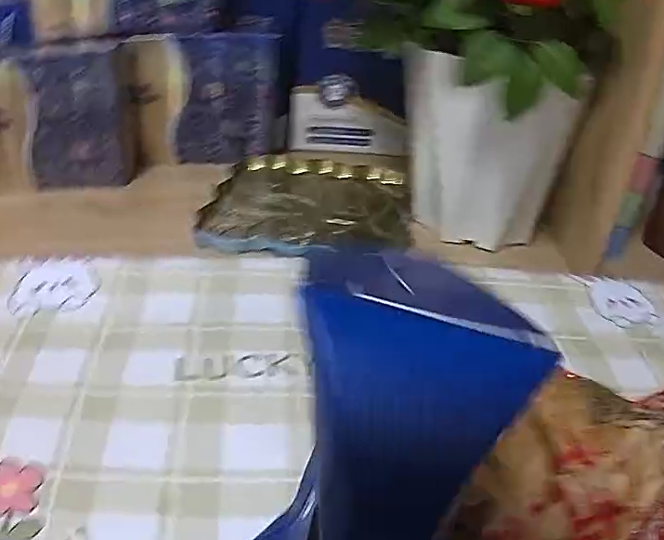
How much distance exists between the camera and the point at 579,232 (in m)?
0.532

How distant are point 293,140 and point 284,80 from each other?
87mm

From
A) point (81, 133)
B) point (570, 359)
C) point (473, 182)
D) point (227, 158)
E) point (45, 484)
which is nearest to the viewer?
point (45, 484)

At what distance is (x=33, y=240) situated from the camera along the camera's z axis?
0.524 m

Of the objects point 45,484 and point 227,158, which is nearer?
point 45,484

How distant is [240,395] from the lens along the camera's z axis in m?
0.324

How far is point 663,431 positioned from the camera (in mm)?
195

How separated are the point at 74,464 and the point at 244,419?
9.9cm

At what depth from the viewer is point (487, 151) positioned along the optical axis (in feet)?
1.580

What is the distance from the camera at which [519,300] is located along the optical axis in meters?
0.432

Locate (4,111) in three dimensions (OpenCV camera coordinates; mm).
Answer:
(-374, -196, 564)

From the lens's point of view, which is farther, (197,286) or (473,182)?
(473,182)

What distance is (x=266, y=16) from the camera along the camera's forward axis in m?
0.632

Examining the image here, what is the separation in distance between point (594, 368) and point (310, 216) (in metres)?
0.318

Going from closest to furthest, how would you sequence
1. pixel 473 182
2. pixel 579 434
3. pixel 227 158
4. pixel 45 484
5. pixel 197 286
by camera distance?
pixel 579 434
pixel 45 484
pixel 197 286
pixel 473 182
pixel 227 158

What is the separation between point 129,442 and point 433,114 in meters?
0.367

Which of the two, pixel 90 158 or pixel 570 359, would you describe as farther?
pixel 90 158

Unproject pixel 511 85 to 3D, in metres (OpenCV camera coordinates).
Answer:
(0.120, -0.131, 0.368)

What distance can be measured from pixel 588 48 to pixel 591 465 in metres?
0.409

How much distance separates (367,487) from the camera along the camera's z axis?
61mm

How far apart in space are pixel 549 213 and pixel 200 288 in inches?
14.97

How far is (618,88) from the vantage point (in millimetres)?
456

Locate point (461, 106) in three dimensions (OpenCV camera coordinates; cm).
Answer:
(10.6, -14.1, 46.4)
